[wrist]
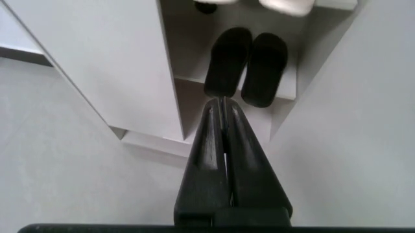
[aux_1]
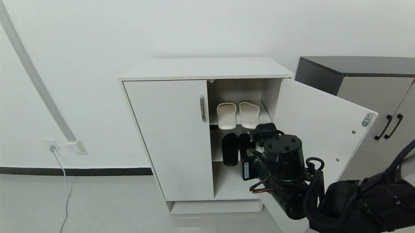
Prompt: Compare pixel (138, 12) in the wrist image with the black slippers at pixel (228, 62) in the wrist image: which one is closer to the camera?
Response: pixel (138, 12) in the wrist image

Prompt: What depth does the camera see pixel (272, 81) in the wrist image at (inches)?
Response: 17.3

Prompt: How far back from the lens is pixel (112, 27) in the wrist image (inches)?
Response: 14.9

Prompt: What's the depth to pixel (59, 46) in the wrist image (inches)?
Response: 17.5

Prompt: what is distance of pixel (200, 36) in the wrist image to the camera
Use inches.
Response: 20.5

